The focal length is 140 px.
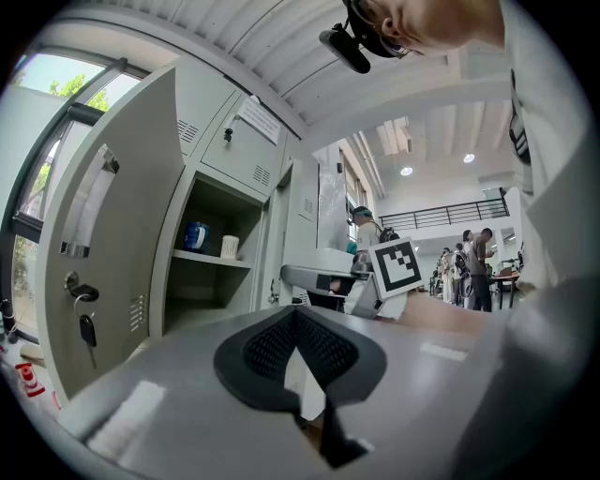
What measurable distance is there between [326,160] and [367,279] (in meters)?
2.482

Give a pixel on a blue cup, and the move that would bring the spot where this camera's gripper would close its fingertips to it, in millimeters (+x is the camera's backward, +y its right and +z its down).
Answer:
(195, 235), offset (-240, -298, -58)

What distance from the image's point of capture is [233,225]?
631 mm

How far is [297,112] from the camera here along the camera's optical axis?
4.592 feet

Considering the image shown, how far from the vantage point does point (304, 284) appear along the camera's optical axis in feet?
0.626

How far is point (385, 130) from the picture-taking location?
3.518 meters

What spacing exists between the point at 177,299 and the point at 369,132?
5.603 m

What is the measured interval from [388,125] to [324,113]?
3802 millimetres

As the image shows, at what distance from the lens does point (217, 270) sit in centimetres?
66.0

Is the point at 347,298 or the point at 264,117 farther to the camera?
the point at 264,117

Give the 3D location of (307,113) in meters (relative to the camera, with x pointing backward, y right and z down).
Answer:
(-1.417, 0.123, -1.528)

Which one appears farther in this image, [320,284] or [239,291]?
[239,291]

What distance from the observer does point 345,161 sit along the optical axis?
430.5cm

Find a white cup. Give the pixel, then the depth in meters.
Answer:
[230, 247], 0.438 meters

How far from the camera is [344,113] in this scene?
1.262 metres

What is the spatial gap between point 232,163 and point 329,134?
61.31 inches

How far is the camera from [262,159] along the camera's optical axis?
0.499 m

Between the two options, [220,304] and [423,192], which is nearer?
[220,304]

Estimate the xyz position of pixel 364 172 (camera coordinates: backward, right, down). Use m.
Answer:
(-4.881, 2.545, -2.487)
